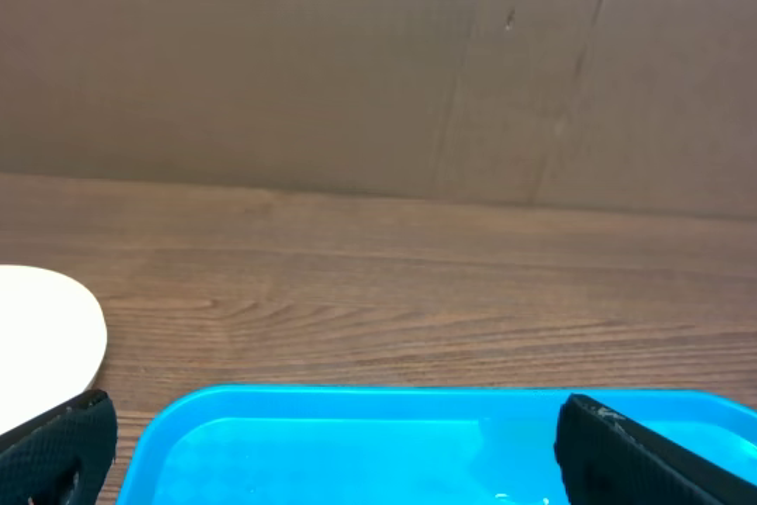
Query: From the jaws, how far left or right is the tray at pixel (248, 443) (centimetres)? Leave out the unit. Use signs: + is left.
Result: +5
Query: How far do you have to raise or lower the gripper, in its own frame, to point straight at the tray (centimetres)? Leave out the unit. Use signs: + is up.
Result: -16
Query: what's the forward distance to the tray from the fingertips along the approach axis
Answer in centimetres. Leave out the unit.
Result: 13
